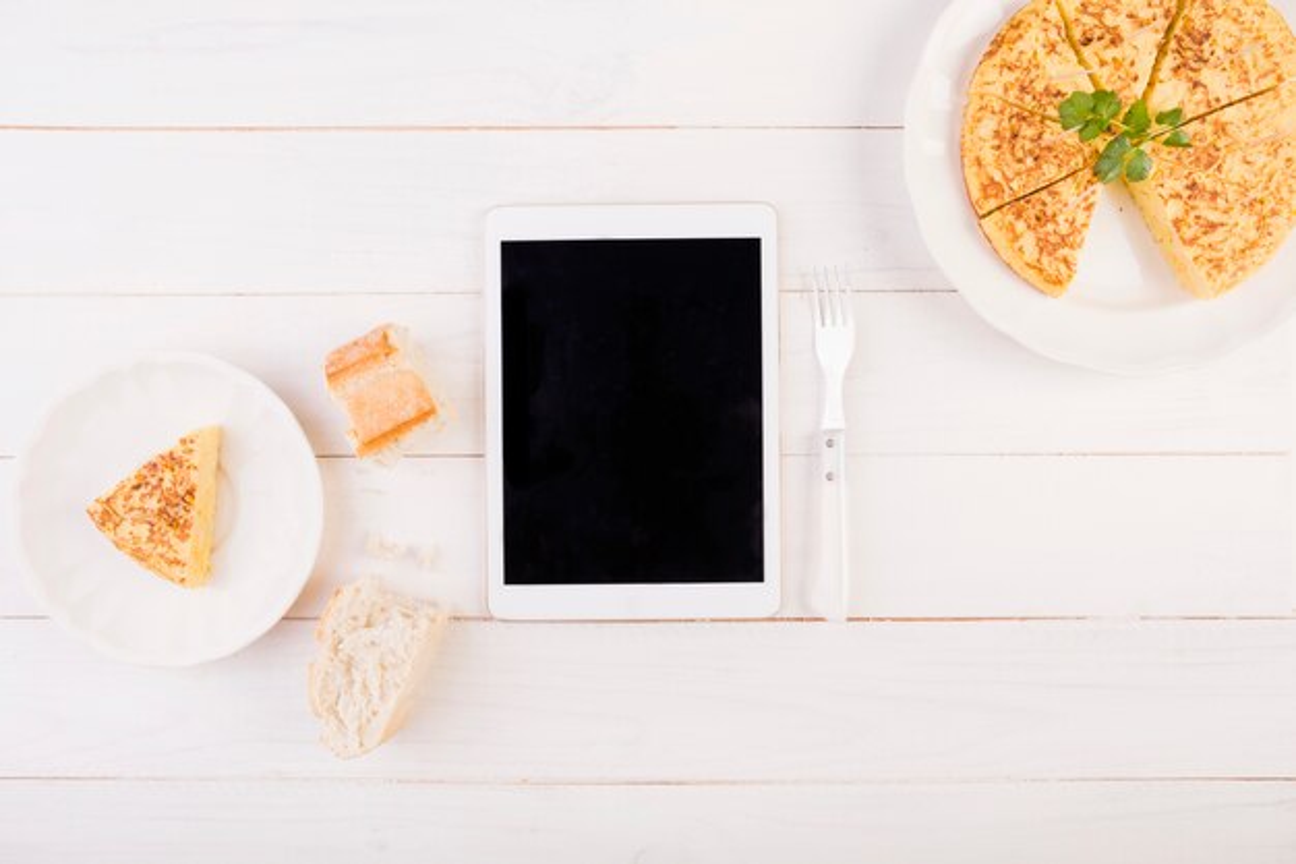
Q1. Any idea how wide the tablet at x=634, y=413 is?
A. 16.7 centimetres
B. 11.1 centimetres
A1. A

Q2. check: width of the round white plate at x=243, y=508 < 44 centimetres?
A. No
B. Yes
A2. B

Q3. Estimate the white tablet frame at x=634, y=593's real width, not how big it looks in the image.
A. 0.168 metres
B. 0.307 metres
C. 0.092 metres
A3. A

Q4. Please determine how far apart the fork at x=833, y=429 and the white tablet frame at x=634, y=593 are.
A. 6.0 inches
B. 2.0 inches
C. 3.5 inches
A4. A

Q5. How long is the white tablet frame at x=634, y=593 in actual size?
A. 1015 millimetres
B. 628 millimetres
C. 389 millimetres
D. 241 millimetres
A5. D

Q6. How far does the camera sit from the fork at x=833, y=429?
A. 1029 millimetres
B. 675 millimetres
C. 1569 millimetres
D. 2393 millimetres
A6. A

